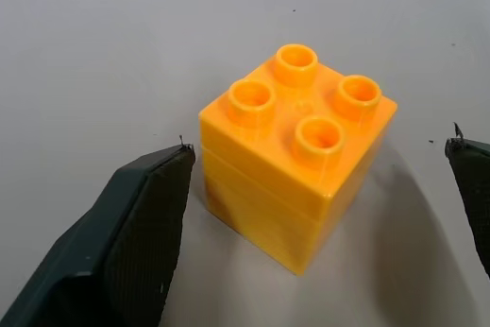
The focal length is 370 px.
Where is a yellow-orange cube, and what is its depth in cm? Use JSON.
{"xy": [295, 153], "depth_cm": 7.5}
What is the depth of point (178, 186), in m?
0.089
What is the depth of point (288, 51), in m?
0.093
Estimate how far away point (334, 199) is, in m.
0.076
